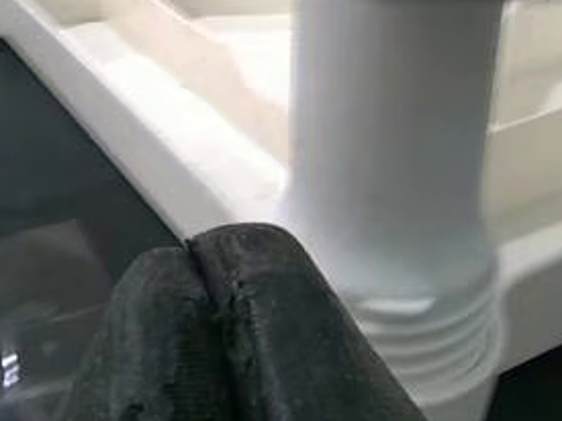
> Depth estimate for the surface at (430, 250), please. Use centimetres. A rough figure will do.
approximately 15 cm
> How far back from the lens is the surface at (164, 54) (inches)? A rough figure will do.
approximately 13 in
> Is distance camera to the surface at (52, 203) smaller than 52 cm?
yes
